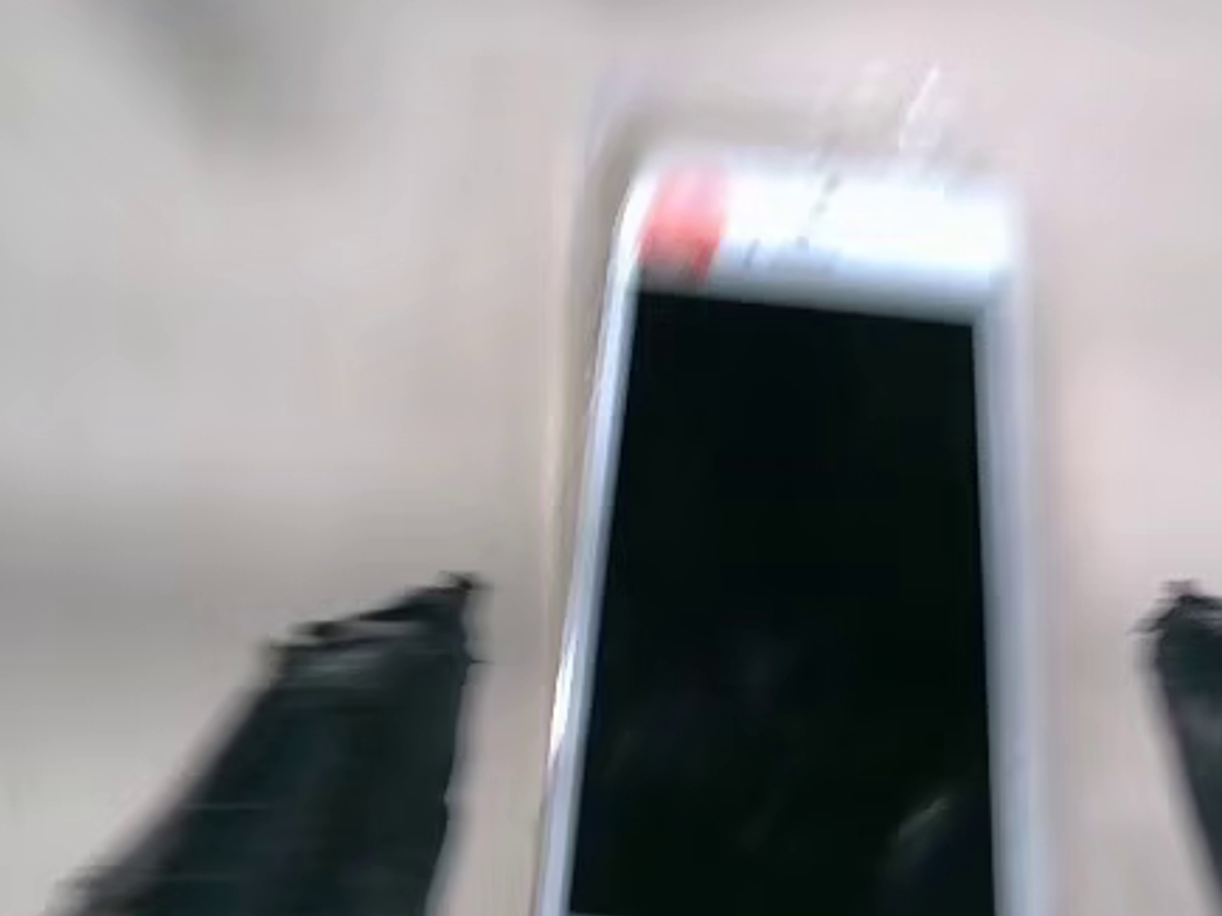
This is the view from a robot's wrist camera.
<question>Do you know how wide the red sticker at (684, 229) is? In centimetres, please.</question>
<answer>My estimate is 1.1 centimetres.</answer>
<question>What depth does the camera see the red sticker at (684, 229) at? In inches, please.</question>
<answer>Looks like 6.5 inches.</answer>
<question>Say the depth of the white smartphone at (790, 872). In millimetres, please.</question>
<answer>137 millimetres.</answer>
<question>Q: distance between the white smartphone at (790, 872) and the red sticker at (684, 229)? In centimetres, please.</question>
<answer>I get 9.4 centimetres.</answer>
